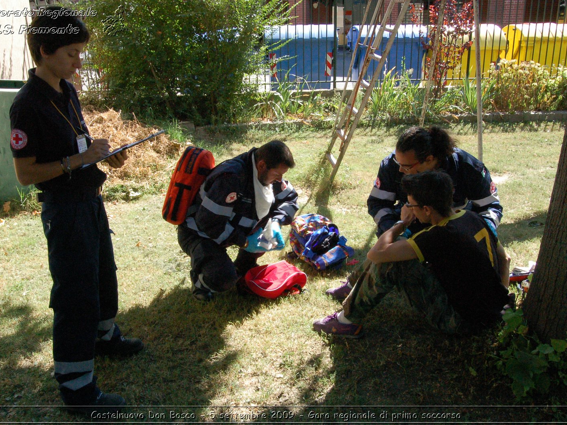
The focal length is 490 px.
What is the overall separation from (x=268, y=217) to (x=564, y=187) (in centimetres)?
199

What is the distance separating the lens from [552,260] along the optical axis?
2.59 metres

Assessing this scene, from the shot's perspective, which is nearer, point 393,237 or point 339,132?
point 393,237

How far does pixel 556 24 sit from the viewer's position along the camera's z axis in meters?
9.51

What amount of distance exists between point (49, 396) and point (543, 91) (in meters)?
9.06

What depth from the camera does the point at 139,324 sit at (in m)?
3.42

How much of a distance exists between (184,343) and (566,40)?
34.4 feet

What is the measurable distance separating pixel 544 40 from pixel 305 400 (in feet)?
33.7

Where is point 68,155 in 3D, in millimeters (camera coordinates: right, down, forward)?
(-1052, -281, 2397)

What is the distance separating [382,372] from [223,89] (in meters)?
6.13

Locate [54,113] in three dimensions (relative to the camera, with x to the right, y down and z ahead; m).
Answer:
(-1.08, -0.46, 2.30)

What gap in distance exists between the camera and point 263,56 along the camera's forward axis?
27.8 ft

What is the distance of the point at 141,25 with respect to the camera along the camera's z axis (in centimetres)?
751

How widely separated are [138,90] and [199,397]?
20.3 feet

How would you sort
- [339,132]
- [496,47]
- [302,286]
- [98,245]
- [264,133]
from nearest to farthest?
[98,245] → [302,286] → [339,132] → [264,133] → [496,47]

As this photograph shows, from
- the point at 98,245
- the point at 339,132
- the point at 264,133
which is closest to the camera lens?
the point at 98,245

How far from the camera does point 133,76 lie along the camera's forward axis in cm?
767

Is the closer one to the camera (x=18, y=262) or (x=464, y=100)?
(x=18, y=262)

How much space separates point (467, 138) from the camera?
7.96m

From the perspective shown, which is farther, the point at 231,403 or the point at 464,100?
the point at 464,100

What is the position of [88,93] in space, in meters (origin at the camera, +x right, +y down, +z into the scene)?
(-3.18, -1.93, 7.96)

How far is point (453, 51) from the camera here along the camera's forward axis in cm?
885

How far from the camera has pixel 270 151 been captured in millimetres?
3276
